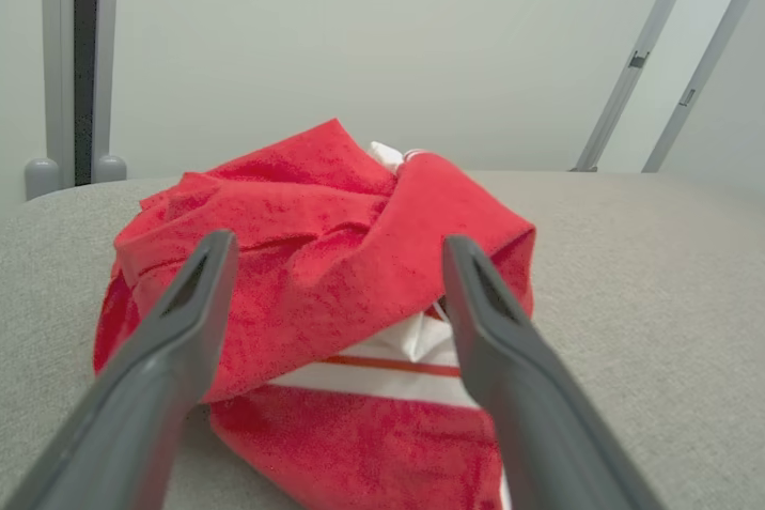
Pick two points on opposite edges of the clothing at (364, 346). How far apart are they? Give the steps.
Actual size ≈ 12.6 cm
Edge pixels: (276, 482), (474, 181)
Size in pixels = √((474 - 276)² + (482 - 181)²) = 360 px
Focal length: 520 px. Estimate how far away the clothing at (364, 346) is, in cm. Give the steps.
Distance = focal length · actual size / size in pixels = 520 · 12.6 / 360 = 18.2 cm
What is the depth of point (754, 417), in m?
0.29
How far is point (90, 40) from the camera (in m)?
0.60
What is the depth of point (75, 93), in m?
0.62
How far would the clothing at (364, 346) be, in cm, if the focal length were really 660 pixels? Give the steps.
Distance = focal length · actual size / size in pixels = 660 · 12.6 / 360 = 23.1 cm
